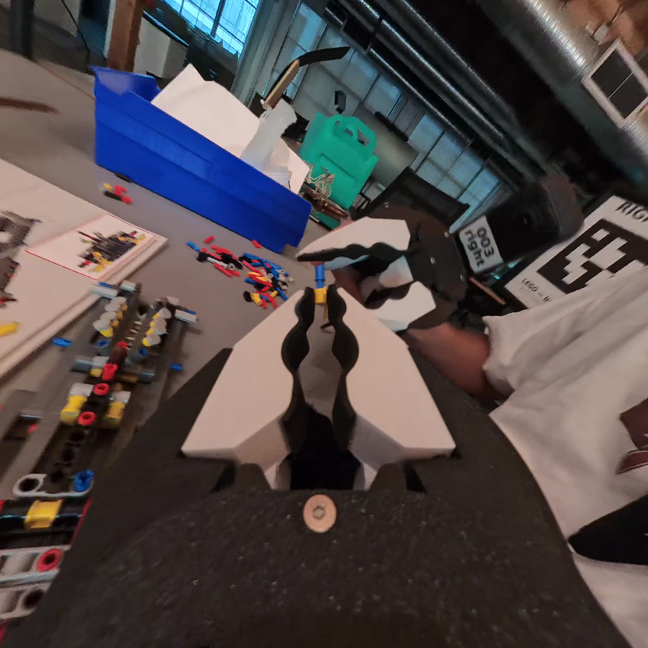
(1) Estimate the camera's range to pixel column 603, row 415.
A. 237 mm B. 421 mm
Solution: A
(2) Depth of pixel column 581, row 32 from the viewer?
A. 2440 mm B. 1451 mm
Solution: A
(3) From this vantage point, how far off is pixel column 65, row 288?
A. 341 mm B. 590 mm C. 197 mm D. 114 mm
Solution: C
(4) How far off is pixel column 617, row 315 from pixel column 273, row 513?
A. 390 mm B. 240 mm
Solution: A
